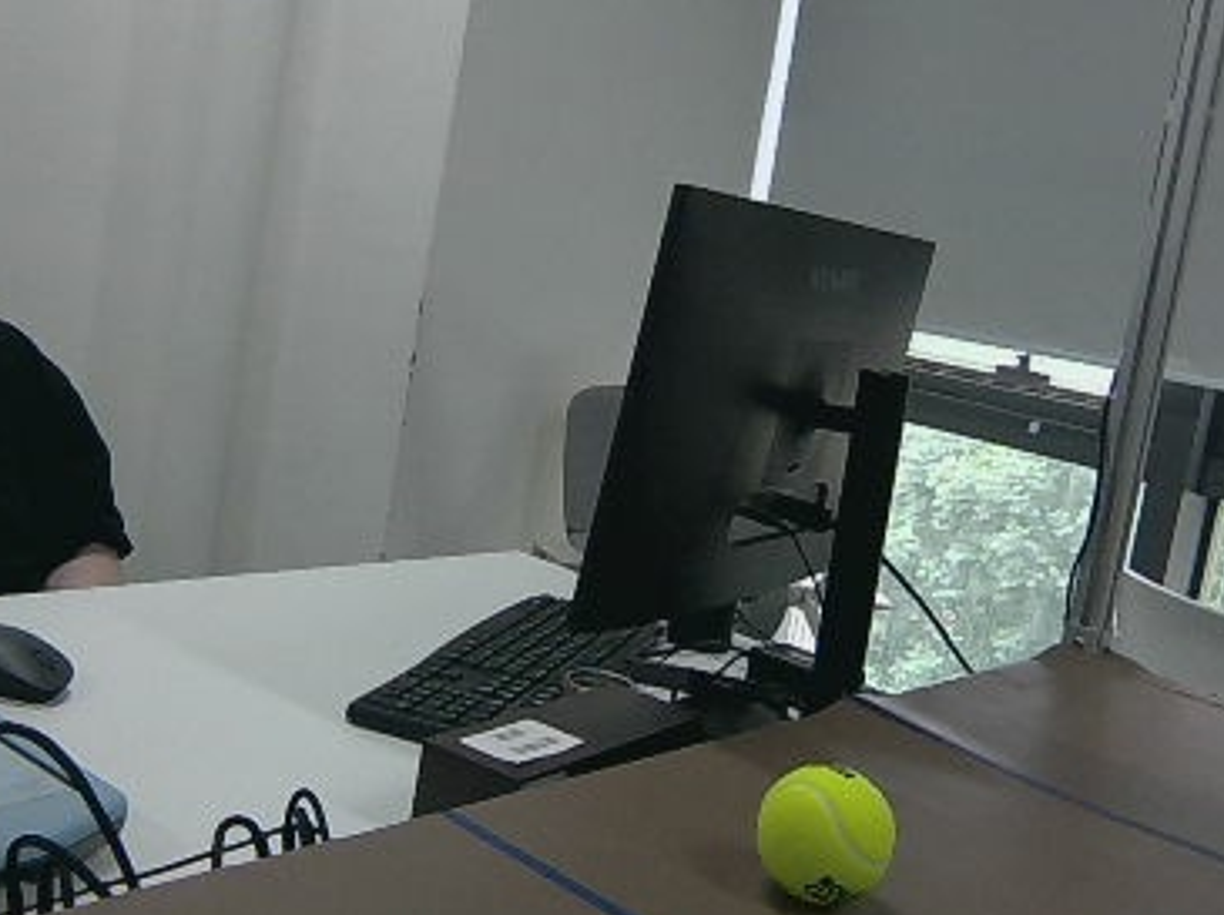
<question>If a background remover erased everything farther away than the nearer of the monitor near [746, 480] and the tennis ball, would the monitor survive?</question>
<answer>no</answer>
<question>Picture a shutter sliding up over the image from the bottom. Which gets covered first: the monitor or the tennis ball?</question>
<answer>the tennis ball</answer>
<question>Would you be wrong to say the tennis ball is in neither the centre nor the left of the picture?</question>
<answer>no</answer>
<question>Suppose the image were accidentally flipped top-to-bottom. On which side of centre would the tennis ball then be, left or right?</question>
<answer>right</answer>
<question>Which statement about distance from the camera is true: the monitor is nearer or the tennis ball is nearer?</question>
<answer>the tennis ball is nearer</answer>
